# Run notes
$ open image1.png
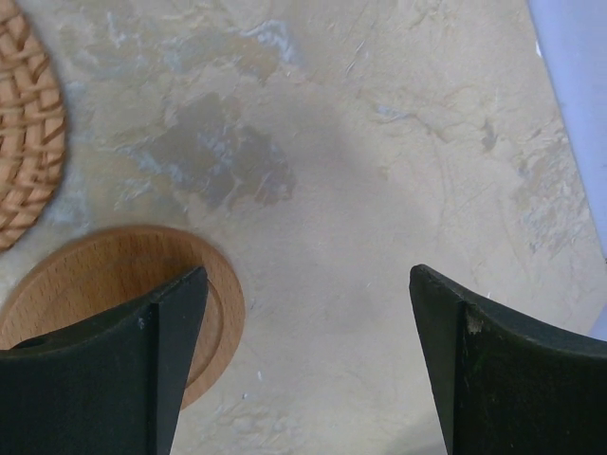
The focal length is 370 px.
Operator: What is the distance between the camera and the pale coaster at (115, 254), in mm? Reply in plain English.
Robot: Depth: 135 mm.
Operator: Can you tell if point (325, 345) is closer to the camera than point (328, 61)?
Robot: No.
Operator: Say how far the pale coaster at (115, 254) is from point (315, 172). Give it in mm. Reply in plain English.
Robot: It's about 92 mm.
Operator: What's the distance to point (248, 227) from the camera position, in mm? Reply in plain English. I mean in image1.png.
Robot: It's roughly 166 mm from the lens.
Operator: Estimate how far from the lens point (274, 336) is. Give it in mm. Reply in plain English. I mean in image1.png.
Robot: Its depth is about 193 mm.
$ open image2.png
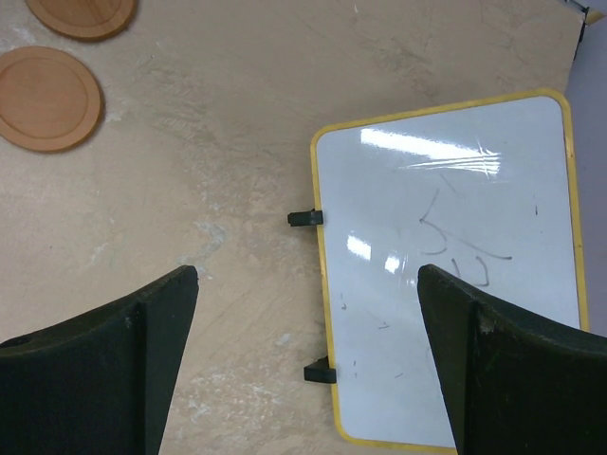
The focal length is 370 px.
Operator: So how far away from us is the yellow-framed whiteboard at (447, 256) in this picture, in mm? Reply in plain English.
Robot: I'd estimate 316 mm.
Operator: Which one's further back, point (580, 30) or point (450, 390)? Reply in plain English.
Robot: That would be point (580, 30).
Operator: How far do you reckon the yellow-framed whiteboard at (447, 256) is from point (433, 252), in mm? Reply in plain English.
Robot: The distance is about 11 mm.
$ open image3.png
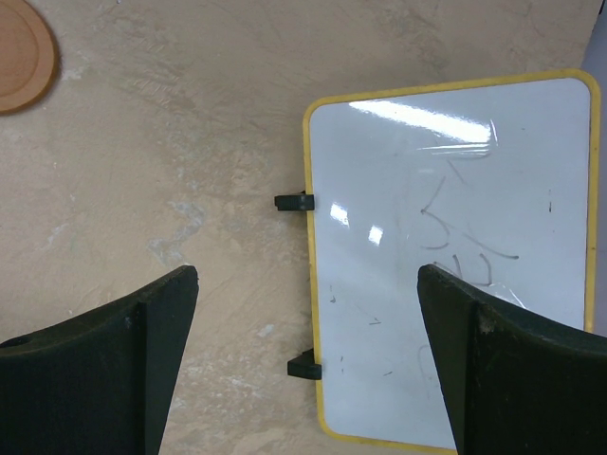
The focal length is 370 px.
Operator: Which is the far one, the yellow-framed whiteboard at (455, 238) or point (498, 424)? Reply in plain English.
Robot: The yellow-framed whiteboard at (455, 238) is more distant.
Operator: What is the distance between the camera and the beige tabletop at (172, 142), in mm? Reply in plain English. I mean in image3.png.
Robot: It's roughly 305 mm from the lens.
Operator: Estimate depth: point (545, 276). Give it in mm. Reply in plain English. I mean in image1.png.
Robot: Somewhere near 359 mm.
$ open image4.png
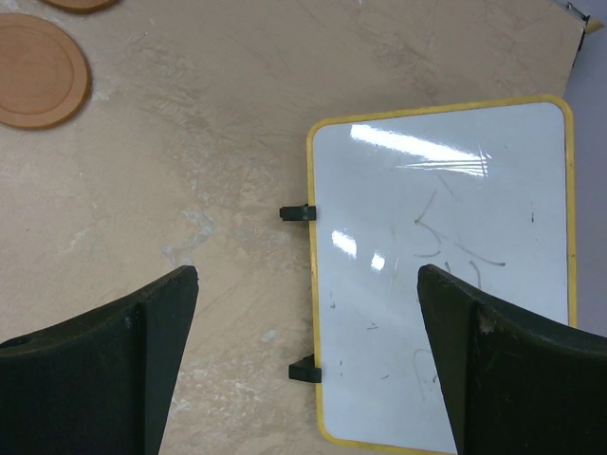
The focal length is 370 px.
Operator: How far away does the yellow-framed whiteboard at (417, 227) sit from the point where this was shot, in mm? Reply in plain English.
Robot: Maybe 315 mm.
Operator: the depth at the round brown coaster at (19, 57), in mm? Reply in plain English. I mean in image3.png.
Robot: That's 265 mm.
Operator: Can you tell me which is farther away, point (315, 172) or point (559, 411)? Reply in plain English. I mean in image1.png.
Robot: It's point (315, 172).
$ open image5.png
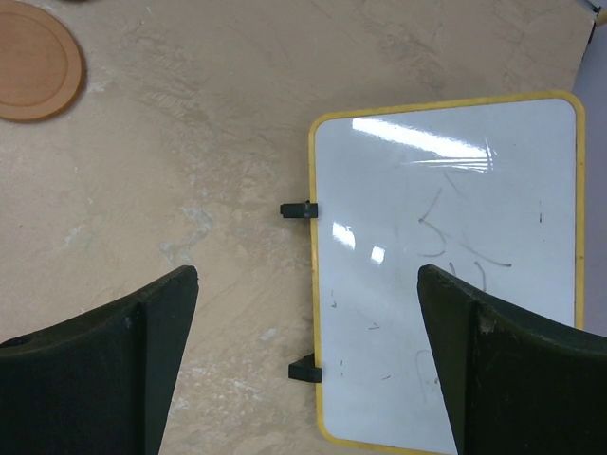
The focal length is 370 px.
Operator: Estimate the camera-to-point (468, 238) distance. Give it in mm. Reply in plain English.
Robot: 298 mm or so.
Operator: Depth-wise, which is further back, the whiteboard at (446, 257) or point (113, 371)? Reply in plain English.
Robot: The whiteboard at (446, 257) is the farther one.
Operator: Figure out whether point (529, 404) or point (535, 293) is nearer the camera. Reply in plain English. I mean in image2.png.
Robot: Going with point (529, 404).
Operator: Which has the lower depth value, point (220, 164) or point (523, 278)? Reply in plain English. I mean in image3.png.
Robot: Pretty sure it's point (523, 278).
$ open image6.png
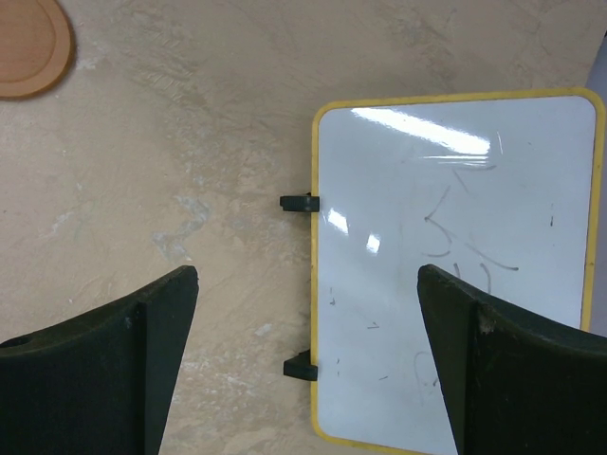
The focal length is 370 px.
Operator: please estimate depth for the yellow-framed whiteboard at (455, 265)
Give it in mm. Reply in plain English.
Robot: Close to 292 mm.
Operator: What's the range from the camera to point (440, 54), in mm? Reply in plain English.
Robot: I'd say 376 mm.
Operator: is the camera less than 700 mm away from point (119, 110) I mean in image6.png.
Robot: Yes.
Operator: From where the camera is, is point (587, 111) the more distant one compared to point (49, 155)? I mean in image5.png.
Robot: Yes.
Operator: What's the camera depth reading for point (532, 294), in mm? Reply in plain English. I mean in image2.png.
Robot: About 296 mm from the camera.
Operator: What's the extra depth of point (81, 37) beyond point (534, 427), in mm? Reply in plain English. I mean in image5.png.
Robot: Looks like 224 mm.
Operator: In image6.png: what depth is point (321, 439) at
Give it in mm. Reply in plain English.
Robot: The camera is 370 mm from point (321, 439).
